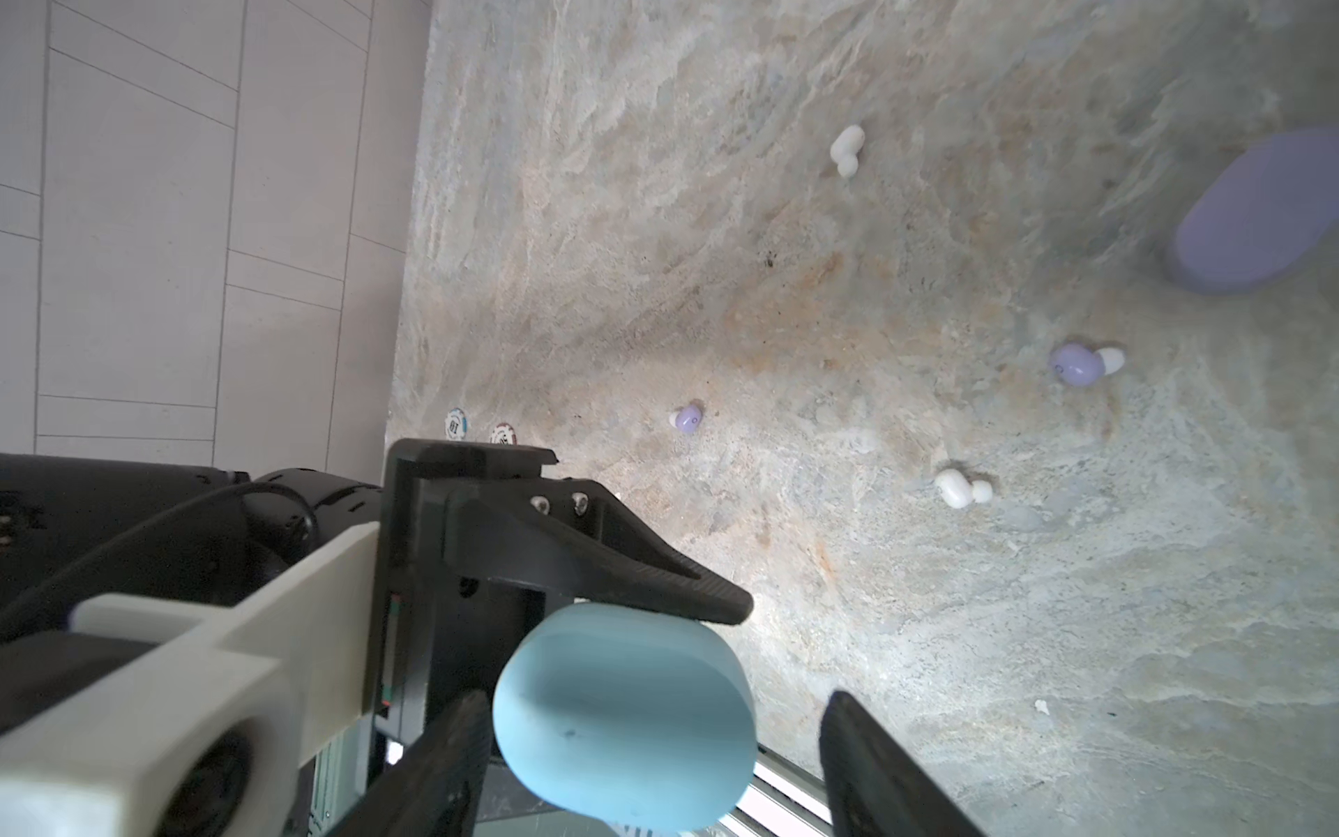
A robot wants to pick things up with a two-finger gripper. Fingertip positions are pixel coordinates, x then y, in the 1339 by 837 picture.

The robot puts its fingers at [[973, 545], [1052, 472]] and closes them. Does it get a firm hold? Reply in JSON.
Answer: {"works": false, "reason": "misses"}

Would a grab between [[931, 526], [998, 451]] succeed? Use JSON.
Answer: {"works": true}

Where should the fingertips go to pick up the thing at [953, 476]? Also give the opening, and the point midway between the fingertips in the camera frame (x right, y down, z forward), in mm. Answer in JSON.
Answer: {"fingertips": [[945, 522], [978, 456]], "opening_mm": 40, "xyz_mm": [183, 21, 271]}

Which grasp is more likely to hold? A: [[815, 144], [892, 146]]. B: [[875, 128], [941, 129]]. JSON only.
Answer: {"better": "A", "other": "misses"}

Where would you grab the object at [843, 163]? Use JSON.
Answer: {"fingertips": [[820, 154], [877, 158]]}

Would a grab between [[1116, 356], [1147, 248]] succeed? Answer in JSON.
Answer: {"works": false, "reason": "finger_hits_object"}

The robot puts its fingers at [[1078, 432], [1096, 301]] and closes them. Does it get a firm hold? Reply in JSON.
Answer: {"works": true}

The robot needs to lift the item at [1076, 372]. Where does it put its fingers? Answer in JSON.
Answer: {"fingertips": [[1071, 408], [1092, 326]]}

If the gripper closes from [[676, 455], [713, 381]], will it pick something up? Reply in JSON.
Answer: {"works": true}

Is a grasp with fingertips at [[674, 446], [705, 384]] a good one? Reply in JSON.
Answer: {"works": true}

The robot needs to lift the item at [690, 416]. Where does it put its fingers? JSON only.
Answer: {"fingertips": [[681, 441], [702, 391]]}

